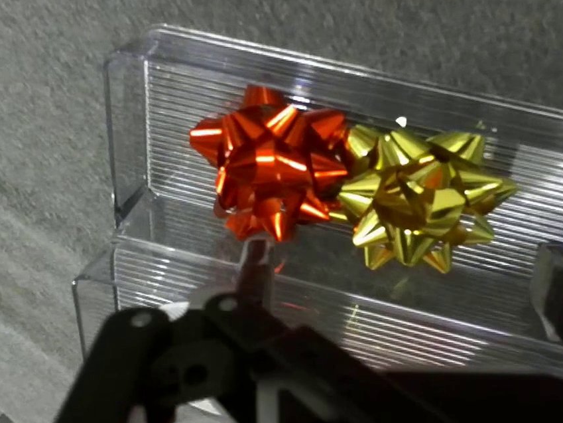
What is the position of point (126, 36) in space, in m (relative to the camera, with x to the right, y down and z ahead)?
(-0.065, -0.074, 0.209)

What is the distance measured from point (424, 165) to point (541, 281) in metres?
0.05

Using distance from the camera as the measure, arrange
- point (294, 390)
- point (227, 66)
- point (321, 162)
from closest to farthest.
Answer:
point (294, 390), point (321, 162), point (227, 66)

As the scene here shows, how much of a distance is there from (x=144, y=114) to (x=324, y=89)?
86 millimetres

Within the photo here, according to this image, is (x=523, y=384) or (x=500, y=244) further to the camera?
(x=500, y=244)

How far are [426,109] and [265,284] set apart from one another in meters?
0.10

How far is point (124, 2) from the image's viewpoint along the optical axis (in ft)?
0.66

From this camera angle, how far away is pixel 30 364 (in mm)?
361

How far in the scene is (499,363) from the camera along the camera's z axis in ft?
0.69

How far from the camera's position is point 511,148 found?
188 mm

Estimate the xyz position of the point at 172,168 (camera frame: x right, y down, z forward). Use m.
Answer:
(-0.051, -0.020, 0.235)

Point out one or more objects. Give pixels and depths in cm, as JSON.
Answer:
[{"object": "red bow", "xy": [273, 165], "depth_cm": 17.8}]

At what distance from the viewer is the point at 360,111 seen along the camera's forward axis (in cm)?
19.6

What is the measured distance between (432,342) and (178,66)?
16.5 cm

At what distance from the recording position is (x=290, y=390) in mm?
88

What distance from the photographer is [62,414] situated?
3.33 inches

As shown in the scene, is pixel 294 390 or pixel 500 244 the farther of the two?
pixel 500 244

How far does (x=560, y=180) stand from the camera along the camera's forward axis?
0.19 m
